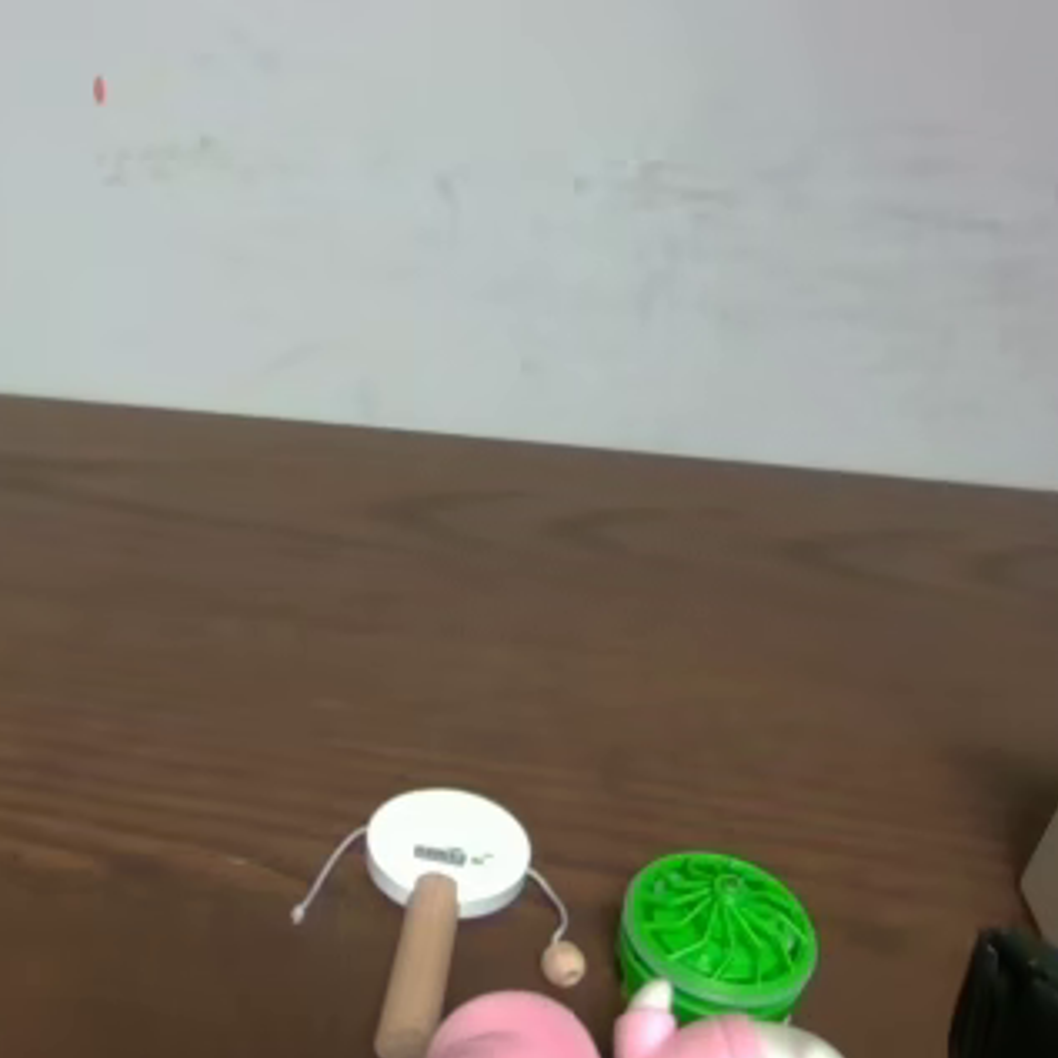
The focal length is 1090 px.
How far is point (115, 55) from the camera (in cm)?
52.4
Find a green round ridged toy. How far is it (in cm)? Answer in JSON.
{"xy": [715, 922], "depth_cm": 29.0}
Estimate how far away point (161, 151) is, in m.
0.55
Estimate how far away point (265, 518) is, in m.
0.52
